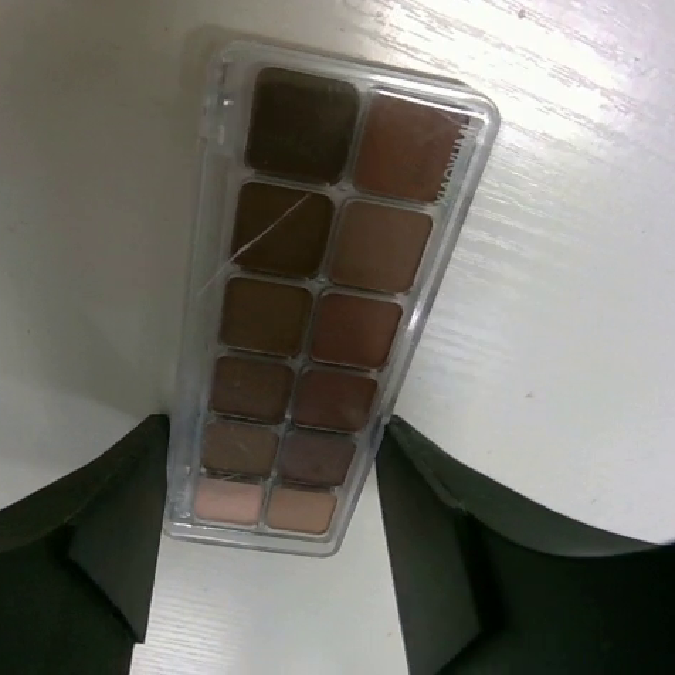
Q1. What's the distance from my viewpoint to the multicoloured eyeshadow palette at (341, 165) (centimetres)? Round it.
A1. 10

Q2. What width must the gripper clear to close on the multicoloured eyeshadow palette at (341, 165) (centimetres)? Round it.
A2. 5

